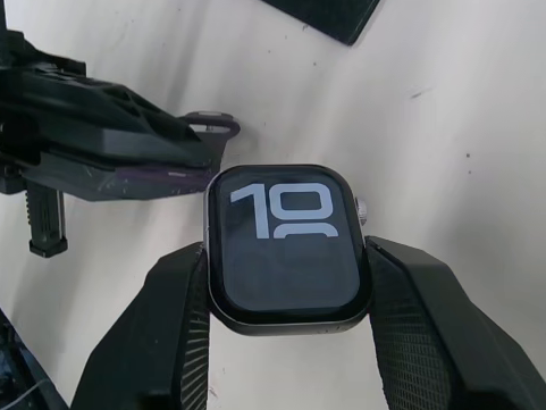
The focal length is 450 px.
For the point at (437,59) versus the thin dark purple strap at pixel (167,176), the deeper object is the point at (437,59).
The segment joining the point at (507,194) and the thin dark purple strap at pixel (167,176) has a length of 9.1 centimetres.
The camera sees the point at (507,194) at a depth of 12.2 centimetres.
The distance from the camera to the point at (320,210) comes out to 10.2 centimetres.
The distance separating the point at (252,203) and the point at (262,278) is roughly 1.8 centimetres.
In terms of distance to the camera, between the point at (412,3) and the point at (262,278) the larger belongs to the point at (412,3).
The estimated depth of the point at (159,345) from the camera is 6.3 centimetres.
